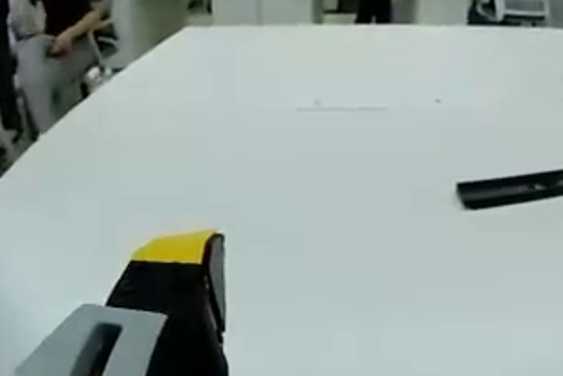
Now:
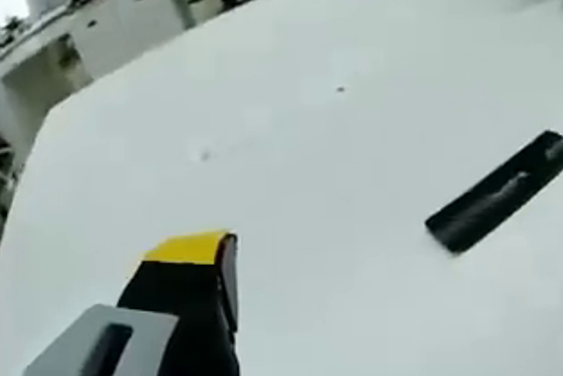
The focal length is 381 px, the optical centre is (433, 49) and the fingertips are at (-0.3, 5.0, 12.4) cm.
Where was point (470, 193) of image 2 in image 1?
[495, 180]
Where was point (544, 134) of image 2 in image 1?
out of view
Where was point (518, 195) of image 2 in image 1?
[529, 195]
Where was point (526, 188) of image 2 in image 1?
[537, 193]
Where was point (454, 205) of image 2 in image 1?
[481, 183]
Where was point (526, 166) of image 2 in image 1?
[541, 182]
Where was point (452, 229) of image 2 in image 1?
[473, 196]
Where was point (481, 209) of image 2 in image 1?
[499, 193]
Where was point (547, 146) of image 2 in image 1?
[562, 177]
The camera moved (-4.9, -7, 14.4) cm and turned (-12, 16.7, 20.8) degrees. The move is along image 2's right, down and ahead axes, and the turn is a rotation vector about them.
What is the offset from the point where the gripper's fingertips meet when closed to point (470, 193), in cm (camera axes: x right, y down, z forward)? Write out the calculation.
Same point in image 1: (495, 180)
Lens distortion: small
With the camera's turn undone = (495, 180) rotated by (12, -16.7, -20.8) degrees = (411, 86)
Shift in y = 86 - 193 = -107 px
Pixels from centre = 86 - 49 = 37 px
Depth = (focal length * move down - pixels from centre * move ahead) / shift = (381 * (-7) - 37 * 14.4) / (-107) = (-2667 - 532.8) / (-107) = -3199.8 / (-107) = 29.9 cm
Right of the camera ≈ 3.0 cm
Down from the camera ≈ 11.9 cm
Offset = (right, down, depth) - fingertips = (3.0, 11.9, 29.9) - (-0.3, 5.0, 12.4) = (3.3, 6.9, 17.5) cm
Between the fingers? no
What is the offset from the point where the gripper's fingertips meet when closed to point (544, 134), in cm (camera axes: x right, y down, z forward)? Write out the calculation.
Same point in image 1: out of view, so can't triangulate
Estimated depth ≈ 35.0 cm
Right of the camera ≈ 10.6 cm
Down from the camera ≈ 8.1 cm
Offset = (right, down, depth) - fingertips = (10.6, 8.1, 35.0) - (-0.3, 5.0, 12.4) = (10.9, 3.1, 22.6) cm
Between the fingers? no
